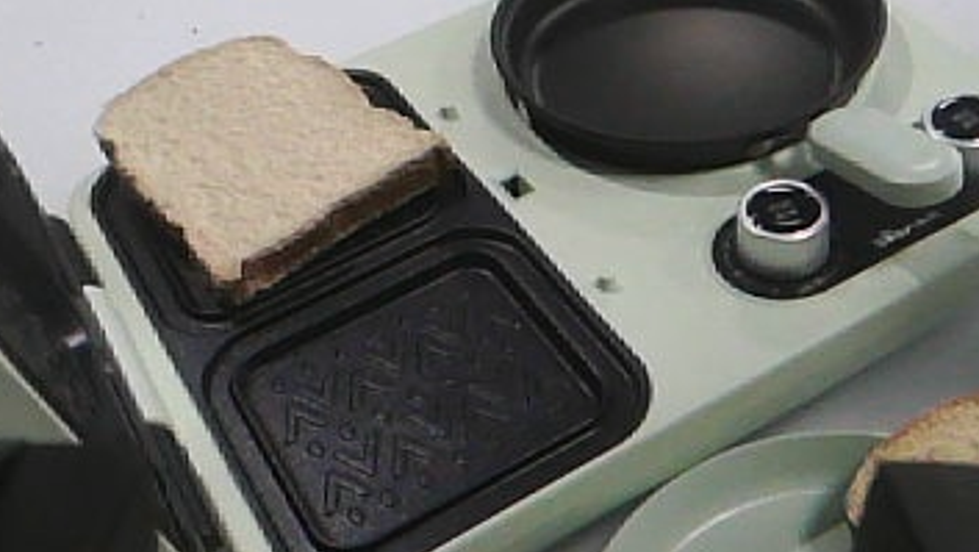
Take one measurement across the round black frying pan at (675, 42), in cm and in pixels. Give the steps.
Physical size ≈ 16.3 cm
Opposite edges: (492, 41), (880, 41)
Size in pixels = 880 − 492 = 388 px
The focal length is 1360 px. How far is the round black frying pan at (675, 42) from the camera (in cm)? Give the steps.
Depth = focal length × physical size / size in pixels = 1360 × 16.3 / 388 = 57.1 cm
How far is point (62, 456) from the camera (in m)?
0.108
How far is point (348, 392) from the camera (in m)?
0.486
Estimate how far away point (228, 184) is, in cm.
54.3
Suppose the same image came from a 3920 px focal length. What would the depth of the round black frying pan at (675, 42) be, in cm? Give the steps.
Depth = focal length × physical size / size in pixels = 3920 × 16.3 / 388 = 164.7 cm
